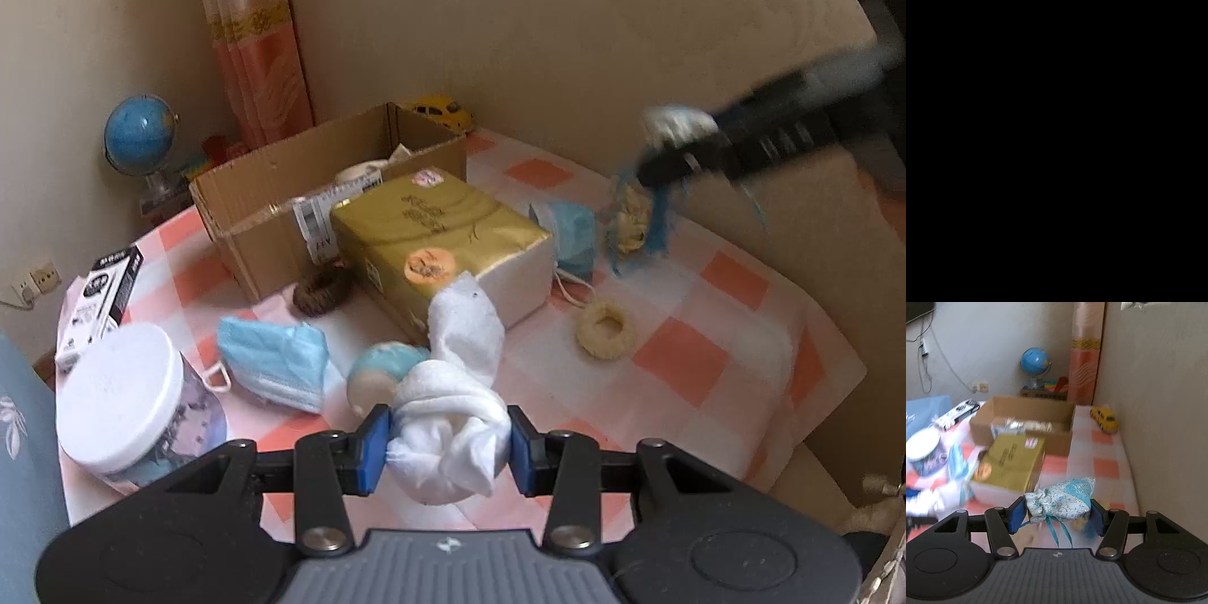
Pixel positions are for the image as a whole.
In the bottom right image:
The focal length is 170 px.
In the real scene, the point at (x=987, y=379) and the yellow toy car at pixel (x=1104, y=419) are separated by 48.4 inches, point to point.
In this image, the depth of the globe at pixel (x=1035, y=361) is roughly 39.9 inches.
Going straight from the point at (x=1152, y=329) to the globe at pixel (x=1035, y=361) covers 35.4 inches.
The camera's distance to the yellow toy car at pixel (x=1104, y=419) comes out to 17.8 inches.
